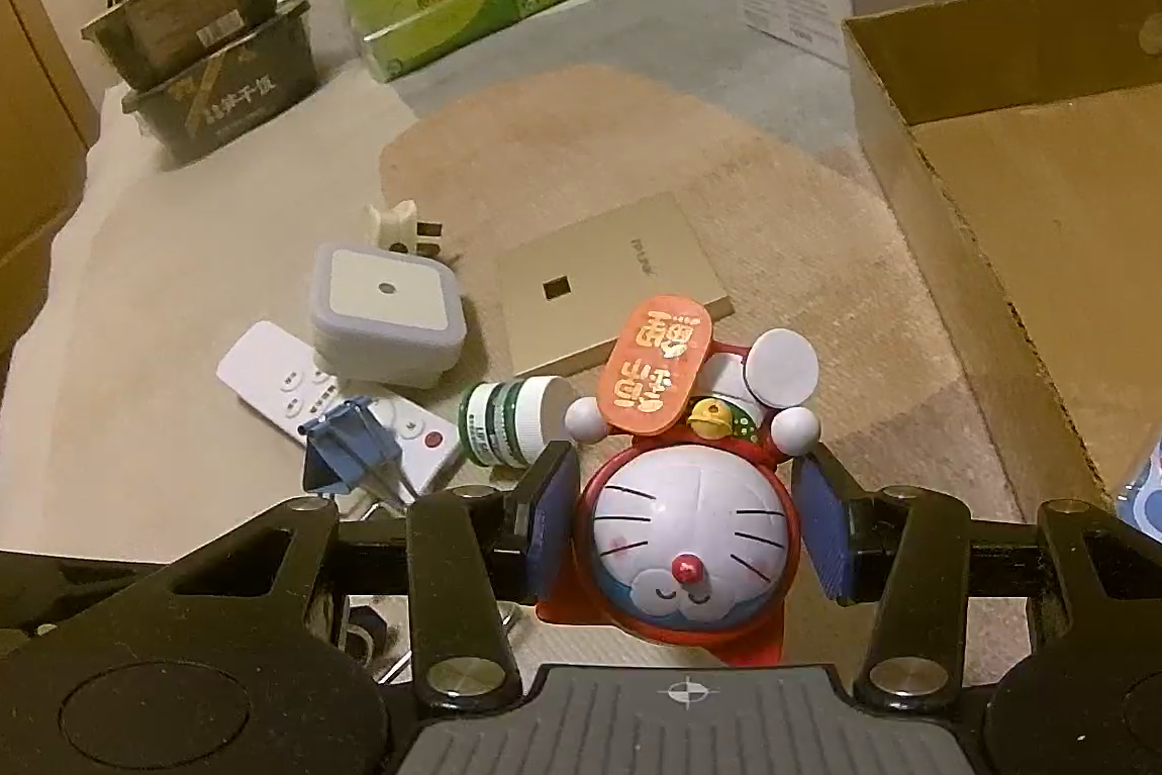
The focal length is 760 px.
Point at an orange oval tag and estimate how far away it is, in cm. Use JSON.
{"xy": [657, 356], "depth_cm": 14.0}
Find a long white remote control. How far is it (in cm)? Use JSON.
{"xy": [270, 370], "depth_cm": 30.0}
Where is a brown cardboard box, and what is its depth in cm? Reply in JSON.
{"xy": [1134, 232], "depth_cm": 27.4}
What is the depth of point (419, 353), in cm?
27.7
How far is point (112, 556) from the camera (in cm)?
25.4
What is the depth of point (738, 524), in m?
0.121
